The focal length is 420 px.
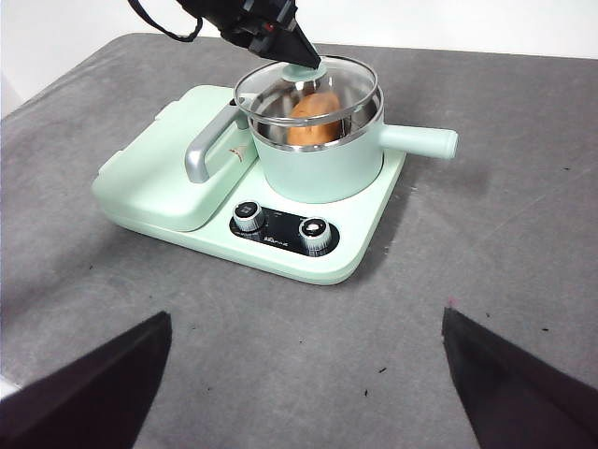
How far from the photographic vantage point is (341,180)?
18.49 inches

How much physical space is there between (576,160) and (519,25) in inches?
11.61

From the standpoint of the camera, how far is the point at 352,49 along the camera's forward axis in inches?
32.98

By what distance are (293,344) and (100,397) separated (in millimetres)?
364

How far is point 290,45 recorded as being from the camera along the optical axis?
1.387 feet

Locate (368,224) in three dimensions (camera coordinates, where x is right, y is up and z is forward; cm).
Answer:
(6.8, -0.2, 46.3)

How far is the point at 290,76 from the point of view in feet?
1.54

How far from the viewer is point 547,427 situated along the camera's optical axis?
0.252 feet

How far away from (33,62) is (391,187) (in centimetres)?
134.2

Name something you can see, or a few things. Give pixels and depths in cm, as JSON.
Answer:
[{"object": "table", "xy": [485, 281], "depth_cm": 45.4}, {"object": "potato", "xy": [312, 134], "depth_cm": 43.1}]

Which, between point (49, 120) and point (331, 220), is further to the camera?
point (49, 120)

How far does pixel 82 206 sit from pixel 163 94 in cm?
30.6

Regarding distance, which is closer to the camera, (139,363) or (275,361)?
(139,363)

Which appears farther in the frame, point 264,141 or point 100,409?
point 264,141

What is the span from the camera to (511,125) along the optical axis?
0.61 m

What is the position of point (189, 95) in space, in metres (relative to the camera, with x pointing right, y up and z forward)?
(-0.177, 0.193, 0.640)

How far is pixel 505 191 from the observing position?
532 mm

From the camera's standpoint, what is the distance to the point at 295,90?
0.47 meters
